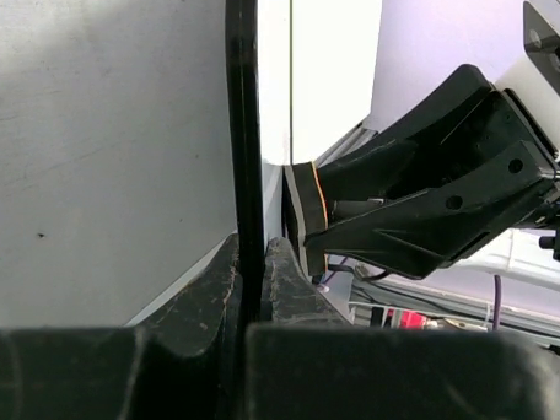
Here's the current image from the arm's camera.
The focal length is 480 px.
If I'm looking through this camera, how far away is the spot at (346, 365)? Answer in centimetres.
3 cm.
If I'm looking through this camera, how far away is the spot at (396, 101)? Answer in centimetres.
80 cm.
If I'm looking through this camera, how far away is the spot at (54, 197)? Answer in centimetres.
18 cm.
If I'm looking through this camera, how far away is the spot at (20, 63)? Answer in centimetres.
16 cm.
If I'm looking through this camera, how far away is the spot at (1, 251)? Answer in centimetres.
17 cm.
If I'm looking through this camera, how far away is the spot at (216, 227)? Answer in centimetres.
32 cm.
